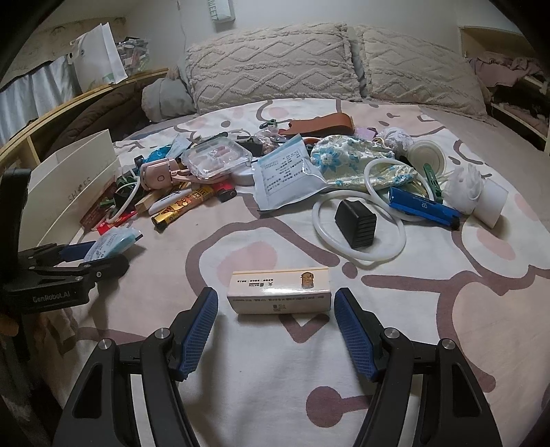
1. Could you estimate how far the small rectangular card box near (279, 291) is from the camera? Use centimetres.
About 10.4 centimetres.
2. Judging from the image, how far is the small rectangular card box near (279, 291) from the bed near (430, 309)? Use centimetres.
About 9.1 centimetres.
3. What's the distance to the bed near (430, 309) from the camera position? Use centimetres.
Close to 9.6 centimetres.
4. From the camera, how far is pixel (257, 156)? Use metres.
Close to 0.276 metres.
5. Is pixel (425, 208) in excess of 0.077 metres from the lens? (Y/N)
Y
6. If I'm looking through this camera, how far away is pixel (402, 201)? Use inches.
The camera is 6.1 inches from pixel (402, 201).
